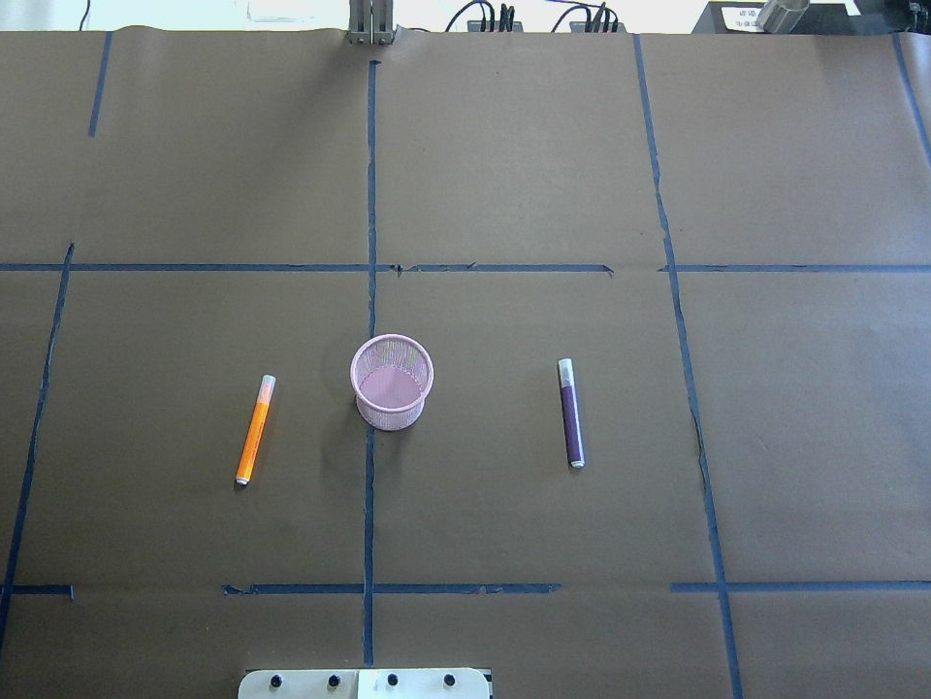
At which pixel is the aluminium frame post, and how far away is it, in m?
(371, 21), 0.988 m
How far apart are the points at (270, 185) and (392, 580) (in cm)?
54.5
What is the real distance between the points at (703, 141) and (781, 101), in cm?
14.2
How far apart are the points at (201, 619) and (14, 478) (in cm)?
28.2
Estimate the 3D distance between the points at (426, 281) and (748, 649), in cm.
56.2
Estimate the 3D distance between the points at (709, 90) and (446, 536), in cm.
76.6
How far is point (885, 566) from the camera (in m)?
0.77
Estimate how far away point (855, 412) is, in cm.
83.0
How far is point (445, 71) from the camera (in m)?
1.02
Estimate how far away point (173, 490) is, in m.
0.79
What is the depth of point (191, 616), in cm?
74.2
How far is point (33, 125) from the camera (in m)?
0.97
